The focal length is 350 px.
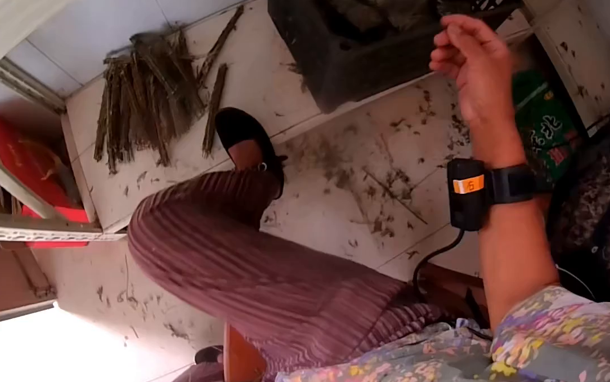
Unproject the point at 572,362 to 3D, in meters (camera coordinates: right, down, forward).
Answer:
(0.154, 0.103, 0.139)

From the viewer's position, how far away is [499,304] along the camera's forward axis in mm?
314

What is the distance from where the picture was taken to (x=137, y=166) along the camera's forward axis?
772 millimetres

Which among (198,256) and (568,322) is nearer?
(568,322)

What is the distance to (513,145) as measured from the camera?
293 mm

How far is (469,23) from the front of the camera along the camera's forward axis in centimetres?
30.4

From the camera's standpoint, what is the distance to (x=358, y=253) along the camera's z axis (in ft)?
3.07

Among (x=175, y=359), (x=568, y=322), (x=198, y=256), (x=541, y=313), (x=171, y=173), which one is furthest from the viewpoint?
(x=175, y=359)

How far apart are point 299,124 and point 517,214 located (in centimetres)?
59.0

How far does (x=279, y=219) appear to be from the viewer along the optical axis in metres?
0.94

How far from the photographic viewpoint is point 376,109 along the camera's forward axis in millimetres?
1005

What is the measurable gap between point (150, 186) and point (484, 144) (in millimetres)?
715

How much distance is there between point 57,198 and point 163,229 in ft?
1.76

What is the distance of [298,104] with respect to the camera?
0.81 meters

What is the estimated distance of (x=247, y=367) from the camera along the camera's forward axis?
47.6 centimetres

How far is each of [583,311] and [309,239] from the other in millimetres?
771

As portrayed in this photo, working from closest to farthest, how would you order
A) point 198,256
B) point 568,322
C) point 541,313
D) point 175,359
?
point 568,322 → point 541,313 → point 198,256 → point 175,359

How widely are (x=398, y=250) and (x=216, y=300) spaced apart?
0.70m

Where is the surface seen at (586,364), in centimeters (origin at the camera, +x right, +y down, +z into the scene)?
(15.8, 10.2, 12.9)

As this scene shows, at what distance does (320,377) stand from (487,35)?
401 mm

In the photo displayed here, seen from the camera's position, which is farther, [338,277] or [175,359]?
[175,359]

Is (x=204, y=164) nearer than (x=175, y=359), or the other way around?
(x=204, y=164)

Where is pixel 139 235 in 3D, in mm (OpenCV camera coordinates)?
(-192, 52, 366)
